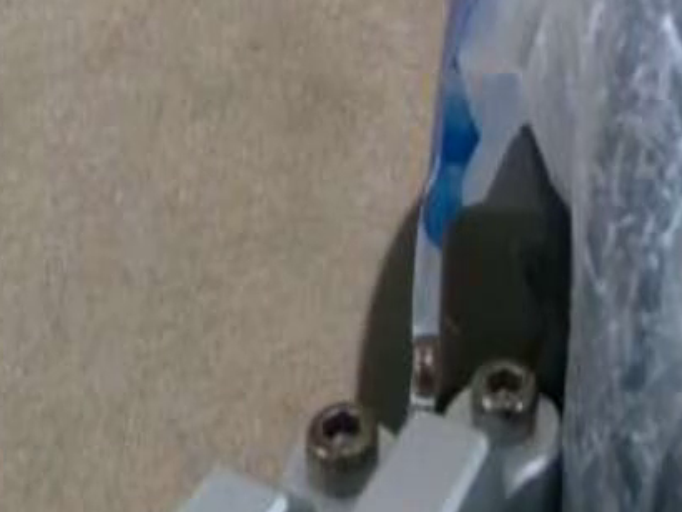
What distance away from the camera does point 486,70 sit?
0.141 meters

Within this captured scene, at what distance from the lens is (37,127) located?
0.461 meters

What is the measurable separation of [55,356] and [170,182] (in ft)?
0.284

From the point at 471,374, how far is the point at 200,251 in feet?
1.176

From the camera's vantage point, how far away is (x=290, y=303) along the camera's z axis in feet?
1.461

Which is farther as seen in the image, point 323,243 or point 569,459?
point 323,243

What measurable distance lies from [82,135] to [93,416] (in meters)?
0.114

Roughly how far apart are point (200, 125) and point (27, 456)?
0.152 metres

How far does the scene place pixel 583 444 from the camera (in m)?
0.093

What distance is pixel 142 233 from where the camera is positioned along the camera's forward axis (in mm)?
452

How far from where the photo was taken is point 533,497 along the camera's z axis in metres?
0.094

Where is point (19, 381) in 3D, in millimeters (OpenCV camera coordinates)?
(-154, 45, 432)

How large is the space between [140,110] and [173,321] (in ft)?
0.302

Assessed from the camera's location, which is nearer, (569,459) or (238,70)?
(569,459)

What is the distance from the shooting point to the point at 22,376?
1.420 feet

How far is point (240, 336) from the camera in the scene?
440mm

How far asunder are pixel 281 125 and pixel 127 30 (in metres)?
0.095

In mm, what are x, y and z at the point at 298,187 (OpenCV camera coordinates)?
(-21, -29, 461)

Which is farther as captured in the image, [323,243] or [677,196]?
[323,243]

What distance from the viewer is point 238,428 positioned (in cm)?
42.9

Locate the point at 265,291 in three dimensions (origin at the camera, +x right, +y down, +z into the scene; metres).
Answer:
(-0.038, 0.014, 0.447)
